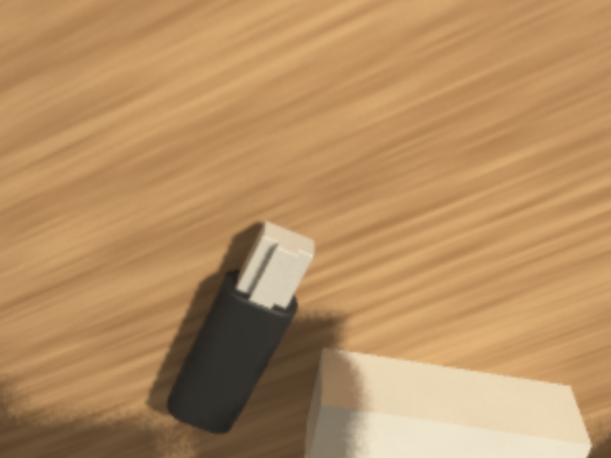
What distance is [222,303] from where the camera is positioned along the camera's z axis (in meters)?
0.175

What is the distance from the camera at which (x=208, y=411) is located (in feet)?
0.621

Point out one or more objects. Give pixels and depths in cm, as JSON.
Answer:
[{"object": "plug", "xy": [241, 332], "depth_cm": 17.7}, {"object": "block", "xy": [444, 436], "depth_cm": 17.9}]

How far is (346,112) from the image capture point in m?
0.162

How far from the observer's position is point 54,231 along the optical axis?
0.589 ft

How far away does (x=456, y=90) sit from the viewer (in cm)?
15.9

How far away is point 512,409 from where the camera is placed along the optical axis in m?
0.185

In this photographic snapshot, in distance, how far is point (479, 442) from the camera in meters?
0.180

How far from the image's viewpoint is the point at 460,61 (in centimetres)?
15.6
